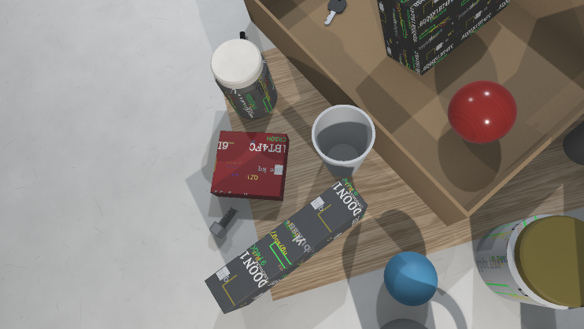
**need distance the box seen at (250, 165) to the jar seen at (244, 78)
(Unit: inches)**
4.3

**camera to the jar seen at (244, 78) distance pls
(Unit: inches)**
15.8

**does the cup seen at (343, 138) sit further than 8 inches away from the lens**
yes

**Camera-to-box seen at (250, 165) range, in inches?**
17.8

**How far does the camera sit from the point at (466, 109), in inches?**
15.5

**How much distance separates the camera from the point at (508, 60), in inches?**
18.5

